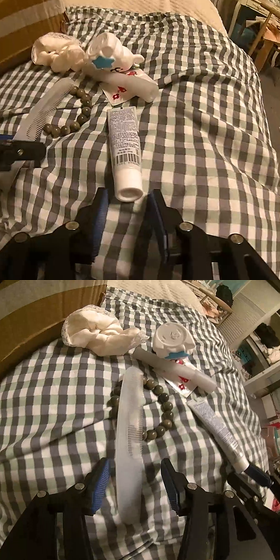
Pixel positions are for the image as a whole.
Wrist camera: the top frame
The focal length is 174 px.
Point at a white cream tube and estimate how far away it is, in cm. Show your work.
Pixel: (124, 142)
Opposite edges: (110, 156), (141, 153)
Size in the image = √((141 − 110)² + (156 − 153)²) = 31 px
True size ≈ 2.4 cm
Distance = focal length × true size / size in the image = 174 × 2.4 / 31 = 13.5 cm
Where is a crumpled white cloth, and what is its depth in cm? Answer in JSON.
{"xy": [56, 52], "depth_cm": 22.3}
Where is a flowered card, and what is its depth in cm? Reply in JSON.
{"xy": [117, 92], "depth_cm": 21.2}
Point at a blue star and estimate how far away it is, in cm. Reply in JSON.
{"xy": [103, 62], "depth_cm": 19.0}
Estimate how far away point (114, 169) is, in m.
0.13
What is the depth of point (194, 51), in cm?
22.0
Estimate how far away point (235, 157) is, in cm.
15.7
